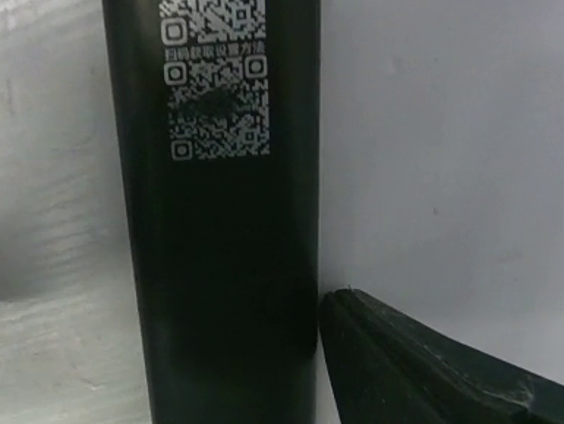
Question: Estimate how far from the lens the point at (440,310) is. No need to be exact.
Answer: Close to 16 centimetres.

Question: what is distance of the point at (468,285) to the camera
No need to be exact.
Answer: Roughly 16 centimetres.

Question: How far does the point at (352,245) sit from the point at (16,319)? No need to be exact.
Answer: 8 centimetres or so.

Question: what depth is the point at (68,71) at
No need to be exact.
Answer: Close to 13 centimetres.

